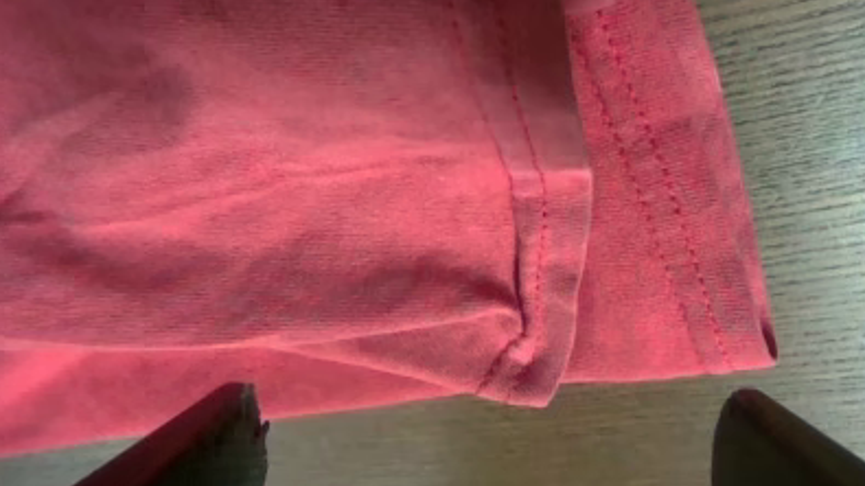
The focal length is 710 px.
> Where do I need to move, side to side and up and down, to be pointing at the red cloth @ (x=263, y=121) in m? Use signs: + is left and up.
(+0.038, +0.027)
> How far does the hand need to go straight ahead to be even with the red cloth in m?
0.041
